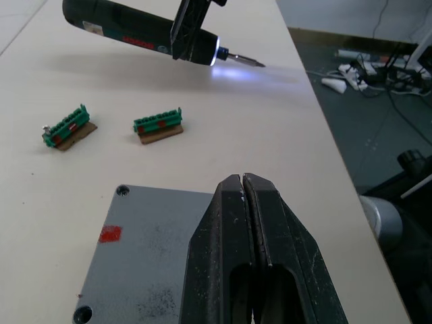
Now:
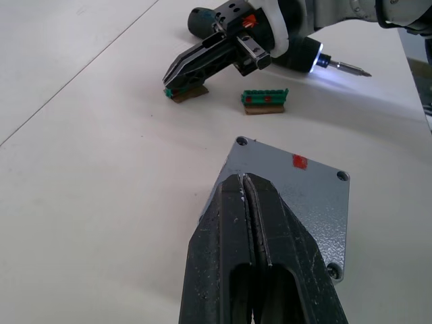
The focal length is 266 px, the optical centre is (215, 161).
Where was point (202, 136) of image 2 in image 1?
[95, 184]
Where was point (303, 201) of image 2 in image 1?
hidden
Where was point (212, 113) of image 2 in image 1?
[105, 152]
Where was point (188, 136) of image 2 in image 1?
[80, 188]
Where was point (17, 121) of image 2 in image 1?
out of view
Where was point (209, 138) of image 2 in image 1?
[104, 184]
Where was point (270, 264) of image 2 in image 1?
on the gripper
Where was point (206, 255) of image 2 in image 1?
on the gripper
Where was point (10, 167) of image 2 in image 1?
out of view
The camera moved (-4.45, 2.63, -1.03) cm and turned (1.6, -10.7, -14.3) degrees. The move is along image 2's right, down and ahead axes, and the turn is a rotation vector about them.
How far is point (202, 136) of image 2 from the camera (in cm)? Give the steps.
Match in image 1: (95, 184)
Lens distortion: small
With the camera's turn undone = (95, 184) rotated by (-1.6, 10.7, 14.3) degrees = (148, 167)
Disparity in x = 148 - 202 = -54 px
Pixels from centre = 148 - 215 = -67 px
Depth = (focal length * move right - pixels from centre * move ahead) / disparity = (266 * (-4.45) - (-67) * (-1.03)) / (-54) = (-1183.7 - 69.01) / (-54) = -1252.71 / (-54) = 23.2 cm
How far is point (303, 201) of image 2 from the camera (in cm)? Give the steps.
Match in image 1: hidden, so can't triangulate
Estimated depth ≈ 13.9 cm
